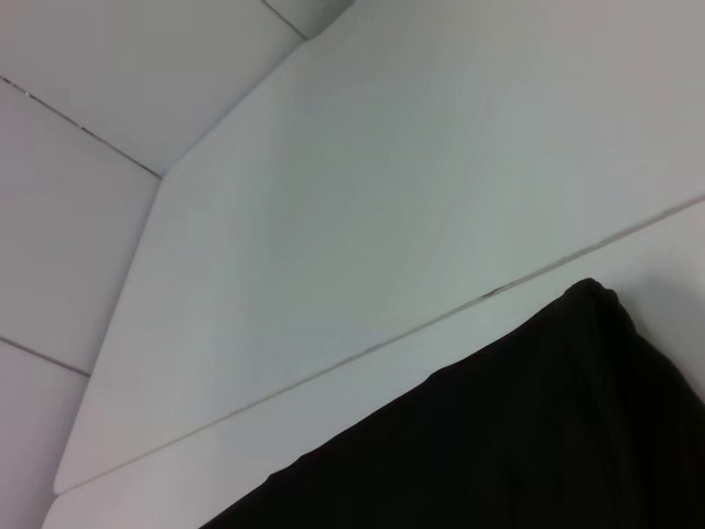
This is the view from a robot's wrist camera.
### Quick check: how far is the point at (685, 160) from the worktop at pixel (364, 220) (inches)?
11.4 in

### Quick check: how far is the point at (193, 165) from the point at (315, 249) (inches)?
21.1 in

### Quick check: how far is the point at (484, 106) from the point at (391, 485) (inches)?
12.1 in

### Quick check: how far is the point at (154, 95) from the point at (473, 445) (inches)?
34.5 in

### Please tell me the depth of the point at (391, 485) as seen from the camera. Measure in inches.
16.3 in

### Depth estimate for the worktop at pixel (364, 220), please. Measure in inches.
23.7 in

